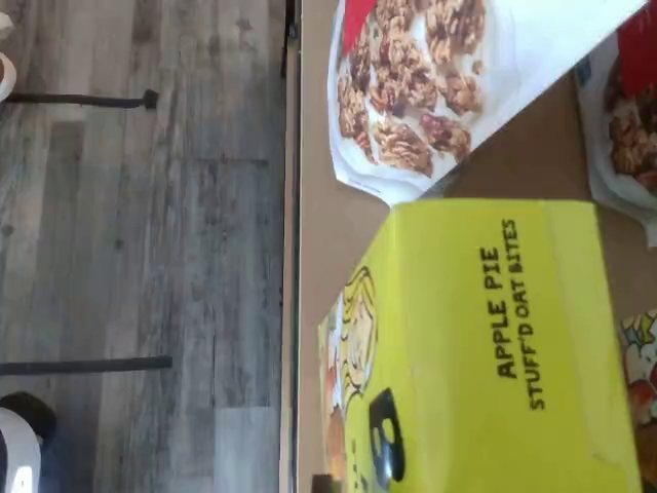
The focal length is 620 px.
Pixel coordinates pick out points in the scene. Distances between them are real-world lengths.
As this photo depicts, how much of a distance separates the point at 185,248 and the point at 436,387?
946 mm

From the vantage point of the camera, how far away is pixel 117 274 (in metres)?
1.007

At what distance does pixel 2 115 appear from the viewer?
107.2 centimetres

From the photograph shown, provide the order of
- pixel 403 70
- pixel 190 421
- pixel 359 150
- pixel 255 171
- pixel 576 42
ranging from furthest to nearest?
1. pixel 255 171
2. pixel 190 421
3. pixel 359 150
4. pixel 403 70
5. pixel 576 42

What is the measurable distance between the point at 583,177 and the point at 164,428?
2.593 ft

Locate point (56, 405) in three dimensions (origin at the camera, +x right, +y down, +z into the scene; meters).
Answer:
(-0.422, 0.221, 0.937)

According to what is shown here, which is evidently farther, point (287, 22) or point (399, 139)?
point (287, 22)

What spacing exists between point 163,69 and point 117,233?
32.2cm

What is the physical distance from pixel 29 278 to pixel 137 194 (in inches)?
8.44

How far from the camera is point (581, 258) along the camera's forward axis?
0.455ft

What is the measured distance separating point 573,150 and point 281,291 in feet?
2.425

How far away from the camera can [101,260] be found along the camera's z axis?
1.011 m

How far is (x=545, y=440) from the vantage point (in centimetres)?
12.5

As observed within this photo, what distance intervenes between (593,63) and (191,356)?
2.618ft

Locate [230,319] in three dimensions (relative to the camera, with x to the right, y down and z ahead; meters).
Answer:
(-0.173, 0.101, 1.003)

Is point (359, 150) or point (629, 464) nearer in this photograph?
point (629, 464)

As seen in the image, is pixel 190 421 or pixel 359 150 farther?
pixel 190 421

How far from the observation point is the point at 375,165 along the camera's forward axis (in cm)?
27.2

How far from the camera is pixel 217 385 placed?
0.970m

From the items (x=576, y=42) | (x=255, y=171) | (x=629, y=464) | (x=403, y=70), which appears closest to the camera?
(x=629, y=464)

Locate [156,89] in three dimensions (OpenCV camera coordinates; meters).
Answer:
(-0.324, -0.301, 1.116)

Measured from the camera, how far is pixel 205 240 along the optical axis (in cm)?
103.9

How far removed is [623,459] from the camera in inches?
4.96
